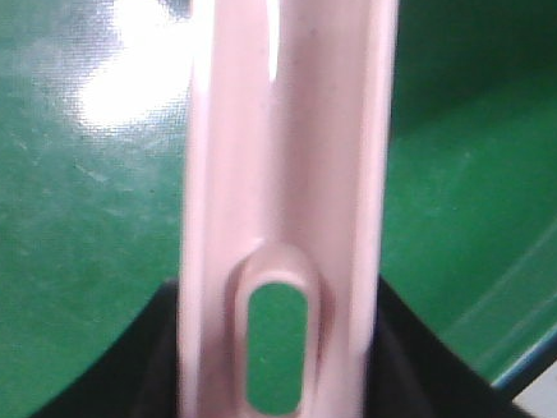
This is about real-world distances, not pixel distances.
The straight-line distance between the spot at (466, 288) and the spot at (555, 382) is 39 millimetres.
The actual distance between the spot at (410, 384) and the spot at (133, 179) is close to 140 millimetres.
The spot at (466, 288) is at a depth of 213 millimetres.
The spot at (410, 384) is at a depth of 80 millimetres.
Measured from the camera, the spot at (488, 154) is 187 millimetres away.
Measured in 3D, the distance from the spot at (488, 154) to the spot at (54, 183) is 136 millimetres.
